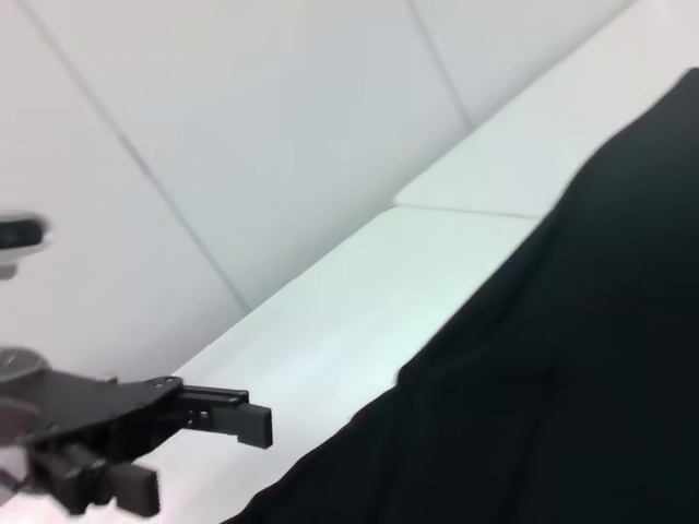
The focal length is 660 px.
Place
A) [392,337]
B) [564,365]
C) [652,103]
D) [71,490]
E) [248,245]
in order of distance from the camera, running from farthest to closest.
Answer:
[248,245], [652,103], [392,337], [564,365], [71,490]

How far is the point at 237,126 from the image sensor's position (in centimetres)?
75.9

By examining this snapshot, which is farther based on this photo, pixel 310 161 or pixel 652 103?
pixel 310 161

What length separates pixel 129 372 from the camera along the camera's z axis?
765 millimetres

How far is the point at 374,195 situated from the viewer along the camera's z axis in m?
0.858

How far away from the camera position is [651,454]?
324mm

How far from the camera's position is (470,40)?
0.866 metres

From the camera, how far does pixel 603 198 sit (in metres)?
0.553

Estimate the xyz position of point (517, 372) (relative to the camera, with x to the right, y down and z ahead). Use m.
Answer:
(0.103, 0.069, 0.422)

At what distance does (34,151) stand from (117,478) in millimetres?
467

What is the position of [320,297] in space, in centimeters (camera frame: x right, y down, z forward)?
(-3.6, 3.4, 67.9)

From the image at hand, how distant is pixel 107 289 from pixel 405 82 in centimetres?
43.7

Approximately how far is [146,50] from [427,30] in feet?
1.131

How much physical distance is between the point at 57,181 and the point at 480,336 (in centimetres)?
46.9

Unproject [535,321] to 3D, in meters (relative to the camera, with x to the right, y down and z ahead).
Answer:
(0.124, 0.039, 0.458)

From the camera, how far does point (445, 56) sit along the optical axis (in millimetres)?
855

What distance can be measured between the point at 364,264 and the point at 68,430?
405 mm

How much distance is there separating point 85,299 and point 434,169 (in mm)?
435

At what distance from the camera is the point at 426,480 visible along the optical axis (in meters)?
0.382

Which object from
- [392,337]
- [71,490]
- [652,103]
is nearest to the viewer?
[71,490]

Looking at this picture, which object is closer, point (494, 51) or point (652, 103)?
point (652, 103)

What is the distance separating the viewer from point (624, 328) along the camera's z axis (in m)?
0.408

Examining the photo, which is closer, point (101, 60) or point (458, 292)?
point (458, 292)
